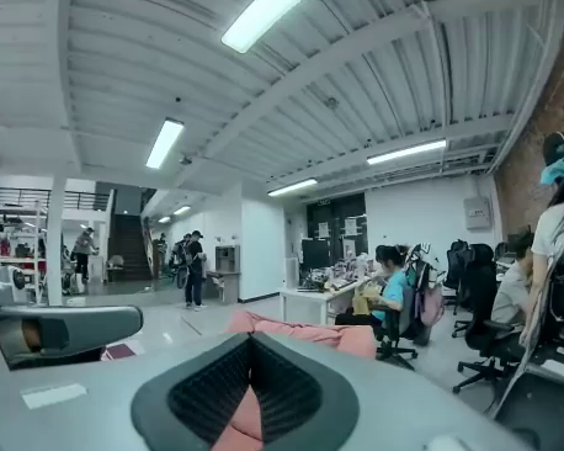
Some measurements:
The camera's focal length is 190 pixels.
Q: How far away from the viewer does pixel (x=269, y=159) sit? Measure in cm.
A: Roughly 359.5 cm.
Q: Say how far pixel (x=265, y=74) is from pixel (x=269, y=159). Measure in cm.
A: Roughly 192.3 cm.
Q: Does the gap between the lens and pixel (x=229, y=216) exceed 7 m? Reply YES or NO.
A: NO.
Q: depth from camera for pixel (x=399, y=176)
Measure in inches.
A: Roughly 156.3 in.
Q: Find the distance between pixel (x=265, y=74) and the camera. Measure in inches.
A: Roughly 66.8 in.
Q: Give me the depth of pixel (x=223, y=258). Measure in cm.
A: Roughly 414.8 cm.
